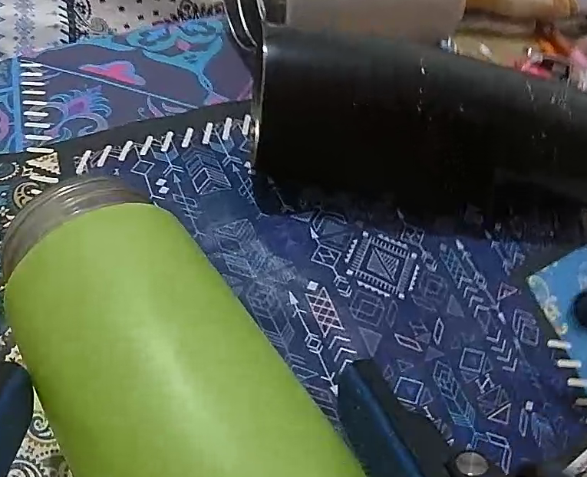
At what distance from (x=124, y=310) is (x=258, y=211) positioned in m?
0.10

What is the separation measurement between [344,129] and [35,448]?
0.514 ft

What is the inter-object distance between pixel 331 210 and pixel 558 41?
0.92 meters

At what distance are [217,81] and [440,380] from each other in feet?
0.61

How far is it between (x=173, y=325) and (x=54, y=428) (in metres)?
0.04

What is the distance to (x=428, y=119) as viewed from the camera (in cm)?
17.7

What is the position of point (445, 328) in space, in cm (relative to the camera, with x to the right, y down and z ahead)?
(6.2, 3.5, 18.2)

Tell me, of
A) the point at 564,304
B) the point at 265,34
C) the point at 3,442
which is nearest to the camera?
the point at 3,442

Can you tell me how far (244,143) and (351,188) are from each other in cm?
5.5

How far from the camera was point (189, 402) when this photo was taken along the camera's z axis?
0.286 ft

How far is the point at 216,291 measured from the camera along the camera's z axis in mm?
112

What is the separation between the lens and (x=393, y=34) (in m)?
0.25

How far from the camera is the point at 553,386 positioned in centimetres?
17.5

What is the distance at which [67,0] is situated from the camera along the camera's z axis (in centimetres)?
38.1

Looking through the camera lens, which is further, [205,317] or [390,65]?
[390,65]

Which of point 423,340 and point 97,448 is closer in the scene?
point 97,448

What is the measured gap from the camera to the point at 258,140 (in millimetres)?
175

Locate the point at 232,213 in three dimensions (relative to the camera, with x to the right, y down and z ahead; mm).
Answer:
(-25, -10, 193)

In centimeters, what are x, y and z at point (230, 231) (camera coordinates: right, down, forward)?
(-2.5, -0.3, 18.7)

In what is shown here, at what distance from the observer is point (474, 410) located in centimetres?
16.2

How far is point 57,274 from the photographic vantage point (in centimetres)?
10.2

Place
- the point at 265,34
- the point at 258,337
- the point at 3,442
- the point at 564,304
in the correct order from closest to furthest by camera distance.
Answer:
1. the point at 3,442
2. the point at 258,337
3. the point at 265,34
4. the point at 564,304

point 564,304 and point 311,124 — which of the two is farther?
point 564,304
